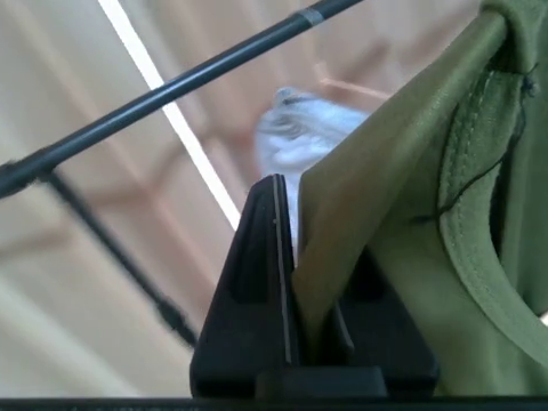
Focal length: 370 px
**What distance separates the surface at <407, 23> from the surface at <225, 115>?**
38.6 centimetres.

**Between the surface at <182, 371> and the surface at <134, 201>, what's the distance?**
50.7 centimetres.

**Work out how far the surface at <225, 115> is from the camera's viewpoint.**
65.7 centimetres.

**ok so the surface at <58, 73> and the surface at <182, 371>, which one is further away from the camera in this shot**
The surface at <182, 371>.

